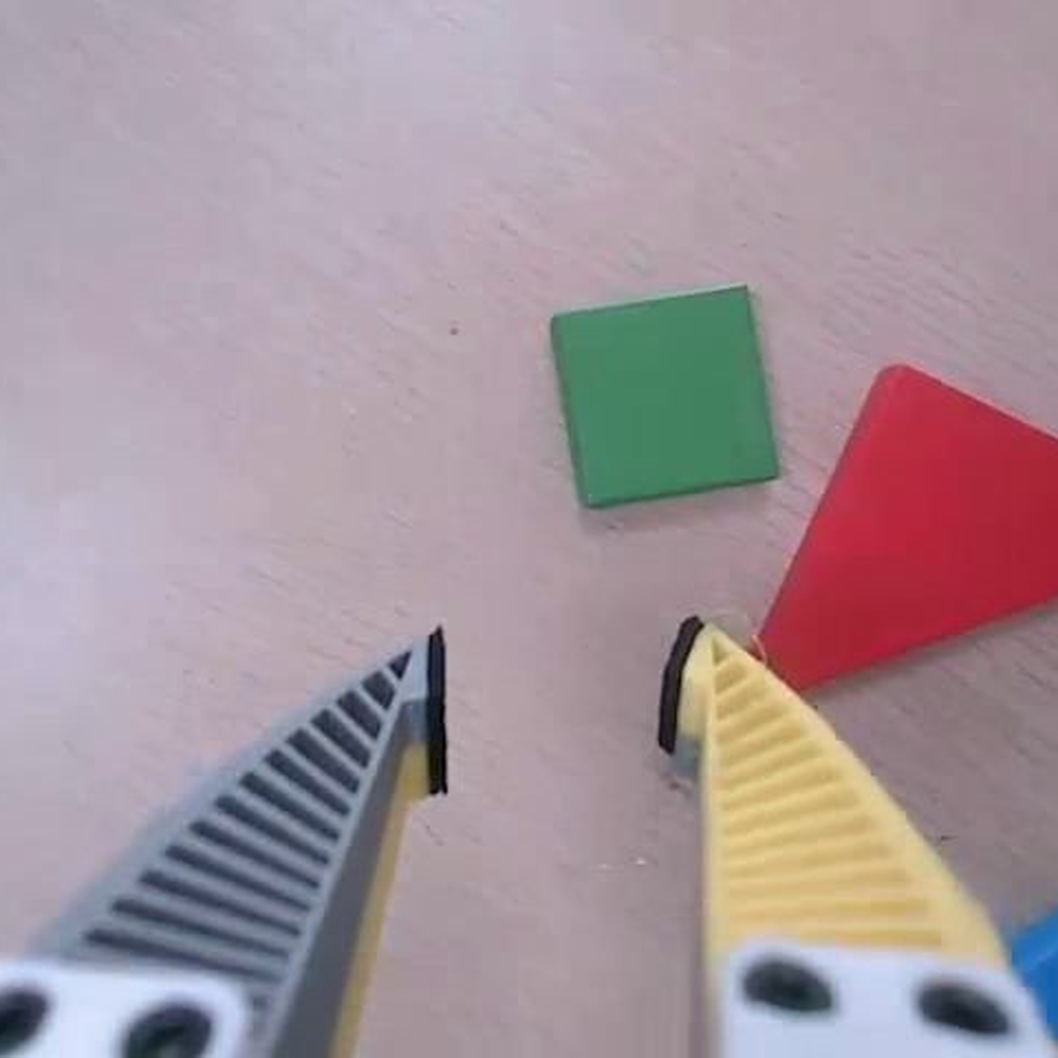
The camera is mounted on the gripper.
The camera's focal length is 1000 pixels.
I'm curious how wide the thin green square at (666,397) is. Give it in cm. 3.7 centimeters.
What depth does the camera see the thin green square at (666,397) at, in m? 0.180 meters.
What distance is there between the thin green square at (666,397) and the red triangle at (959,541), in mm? 61 millimeters.
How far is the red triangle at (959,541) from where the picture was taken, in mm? 185 millimeters.
